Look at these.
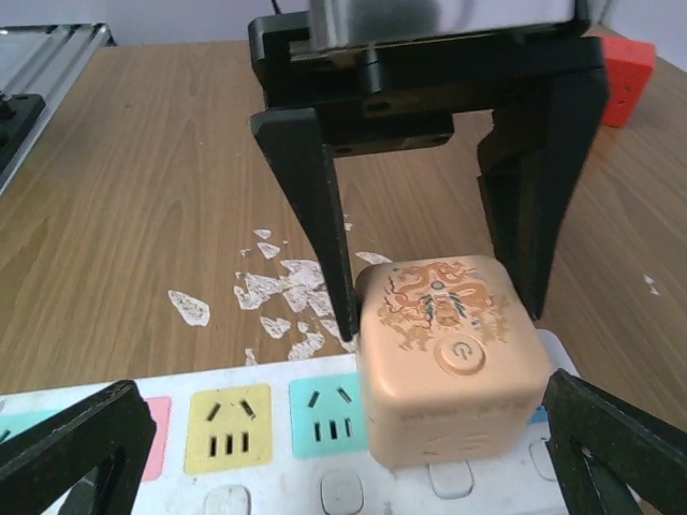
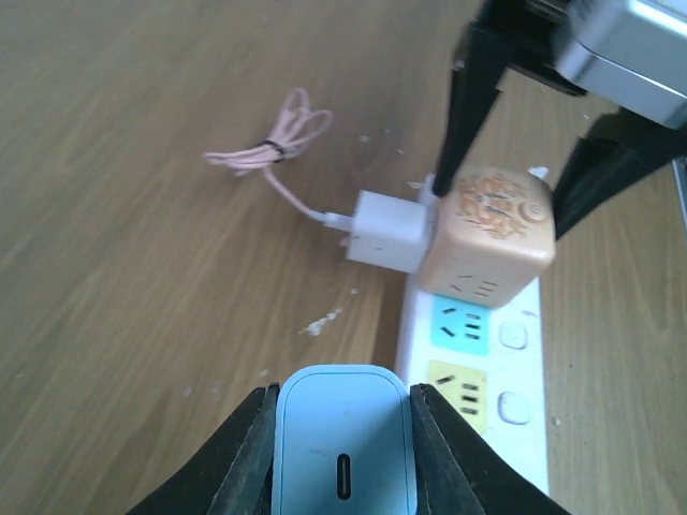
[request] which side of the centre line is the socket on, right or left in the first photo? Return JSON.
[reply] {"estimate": "left"}
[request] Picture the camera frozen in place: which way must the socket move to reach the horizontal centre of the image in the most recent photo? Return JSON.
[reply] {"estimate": "left"}
